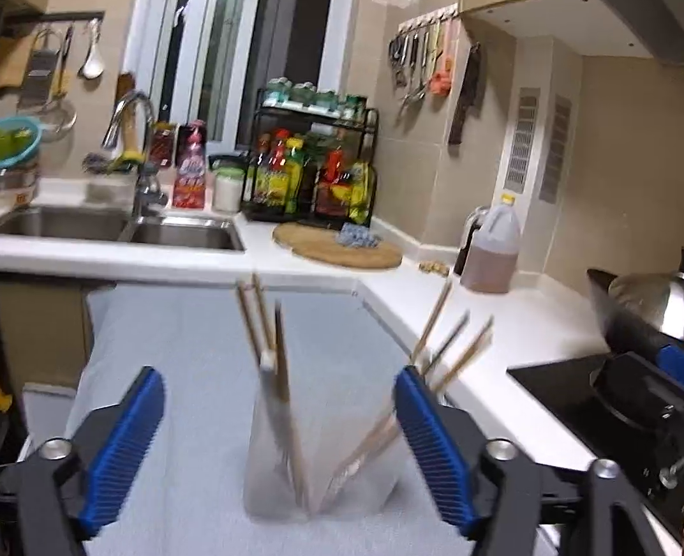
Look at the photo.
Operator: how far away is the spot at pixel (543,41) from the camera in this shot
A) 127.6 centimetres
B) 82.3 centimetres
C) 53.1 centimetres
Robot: B)
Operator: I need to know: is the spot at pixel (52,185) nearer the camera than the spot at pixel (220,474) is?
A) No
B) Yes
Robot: A)
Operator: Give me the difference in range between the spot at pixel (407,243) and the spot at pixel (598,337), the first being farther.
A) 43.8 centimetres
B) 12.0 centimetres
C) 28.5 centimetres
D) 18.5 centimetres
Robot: C)
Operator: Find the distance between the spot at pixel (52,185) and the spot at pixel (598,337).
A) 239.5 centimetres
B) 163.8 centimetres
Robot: B)
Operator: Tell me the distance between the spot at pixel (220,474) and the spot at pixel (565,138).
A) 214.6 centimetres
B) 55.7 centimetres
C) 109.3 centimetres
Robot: C)
